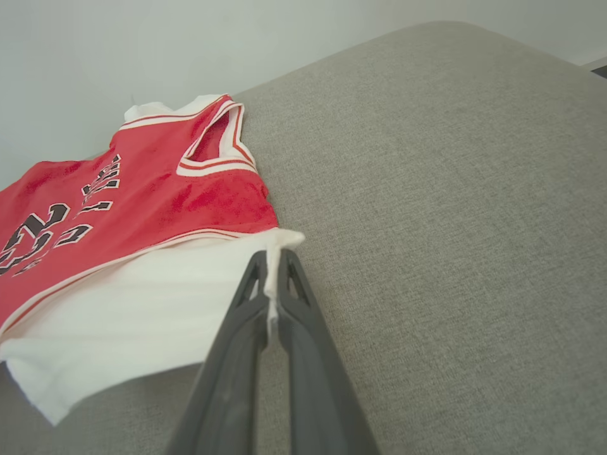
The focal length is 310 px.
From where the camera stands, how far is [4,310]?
0.20m

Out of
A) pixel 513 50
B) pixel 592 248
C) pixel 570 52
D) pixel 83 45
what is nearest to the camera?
pixel 592 248

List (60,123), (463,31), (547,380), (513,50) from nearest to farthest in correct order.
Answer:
(547,380) < (513,50) < (463,31) < (60,123)

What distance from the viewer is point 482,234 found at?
0.610 feet

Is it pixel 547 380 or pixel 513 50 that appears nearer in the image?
pixel 547 380

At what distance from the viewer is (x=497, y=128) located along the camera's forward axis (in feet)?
0.79

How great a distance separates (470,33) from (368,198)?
299mm

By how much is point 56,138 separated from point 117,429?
2.082 ft

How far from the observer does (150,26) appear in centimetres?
51.0

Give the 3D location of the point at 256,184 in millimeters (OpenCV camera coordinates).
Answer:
(-34, -31, 227)

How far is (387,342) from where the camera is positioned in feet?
0.53

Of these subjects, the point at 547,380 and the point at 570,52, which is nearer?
the point at 547,380

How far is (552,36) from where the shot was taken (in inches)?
26.15

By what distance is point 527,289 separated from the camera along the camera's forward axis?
159mm

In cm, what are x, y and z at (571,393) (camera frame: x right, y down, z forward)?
(11.5, 7.1, 12.8)

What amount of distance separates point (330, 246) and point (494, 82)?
22.0cm

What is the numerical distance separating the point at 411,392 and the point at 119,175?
29.8 cm

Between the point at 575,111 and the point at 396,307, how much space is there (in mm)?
207

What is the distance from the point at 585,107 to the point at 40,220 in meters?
0.47

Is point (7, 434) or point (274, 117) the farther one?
point (274, 117)

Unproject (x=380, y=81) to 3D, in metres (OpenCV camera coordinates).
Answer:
(0.078, -0.149, 0.331)

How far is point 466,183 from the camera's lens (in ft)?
0.70

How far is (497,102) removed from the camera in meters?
0.26
